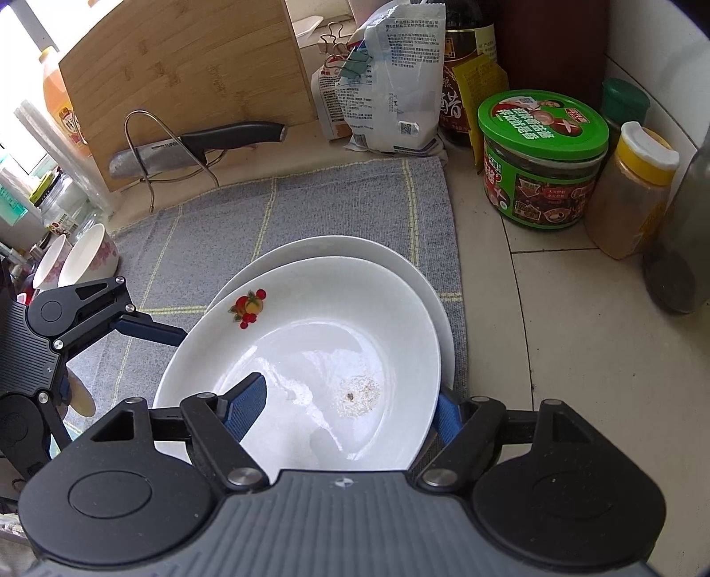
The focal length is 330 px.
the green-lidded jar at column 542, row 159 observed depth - 16.7 cm.
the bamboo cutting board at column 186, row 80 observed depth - 27.5 cm.
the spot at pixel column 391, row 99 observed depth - 25.5 cm.
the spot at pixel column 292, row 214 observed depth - 31.0 cm.
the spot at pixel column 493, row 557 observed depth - 3.4 cm.
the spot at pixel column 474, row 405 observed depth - 9.4 cm.
